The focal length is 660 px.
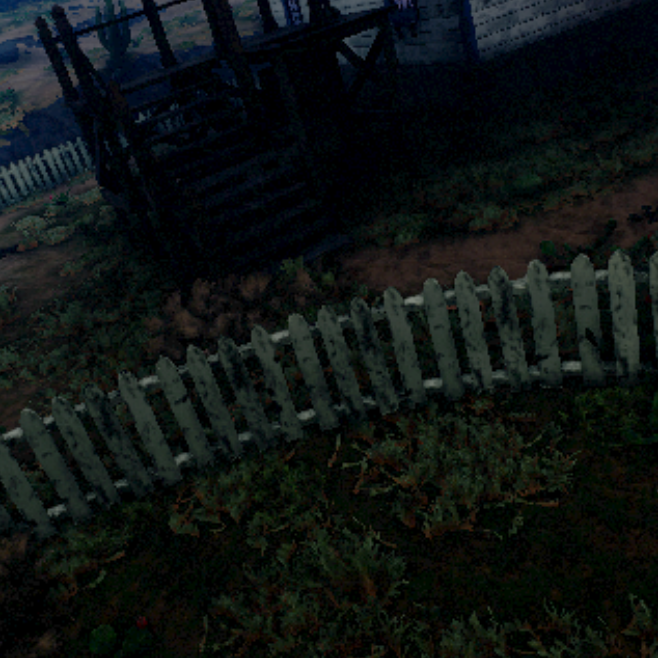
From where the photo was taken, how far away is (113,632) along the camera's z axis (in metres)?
3.82

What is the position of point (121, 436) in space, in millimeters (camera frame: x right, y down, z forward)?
(-1526, 782, 4819)

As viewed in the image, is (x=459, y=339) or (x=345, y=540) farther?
(x=459, y=339)

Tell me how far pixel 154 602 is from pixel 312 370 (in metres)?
1.87

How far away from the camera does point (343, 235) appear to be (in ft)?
26.4

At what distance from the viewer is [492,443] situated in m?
4.44

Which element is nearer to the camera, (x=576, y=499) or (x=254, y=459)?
(x=576, y=499)

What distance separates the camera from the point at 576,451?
434cm

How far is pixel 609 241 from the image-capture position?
6651 millimetres

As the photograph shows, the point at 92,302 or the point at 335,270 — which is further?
the point at 92,302

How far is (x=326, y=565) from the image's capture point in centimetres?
372

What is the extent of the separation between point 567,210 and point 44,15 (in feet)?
108

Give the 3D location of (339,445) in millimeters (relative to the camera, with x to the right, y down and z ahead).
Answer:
(64, 846, 4934)

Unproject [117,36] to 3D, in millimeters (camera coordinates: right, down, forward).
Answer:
(-6877, -9484, 20769)

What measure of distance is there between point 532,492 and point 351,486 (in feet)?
4.00

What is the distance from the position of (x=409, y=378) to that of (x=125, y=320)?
439cm

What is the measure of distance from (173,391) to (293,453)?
1.05 metres

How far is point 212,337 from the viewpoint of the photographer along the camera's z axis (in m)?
6.20

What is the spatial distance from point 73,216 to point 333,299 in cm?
943

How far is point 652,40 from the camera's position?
12.6m

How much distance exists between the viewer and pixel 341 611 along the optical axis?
3785 mm

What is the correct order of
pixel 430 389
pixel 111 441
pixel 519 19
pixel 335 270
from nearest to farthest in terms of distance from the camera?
pixel 111 441, pixel 430 389, pixel 335 270, pixel 519 19

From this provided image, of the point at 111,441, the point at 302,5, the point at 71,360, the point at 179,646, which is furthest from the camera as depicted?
the point at 302,5
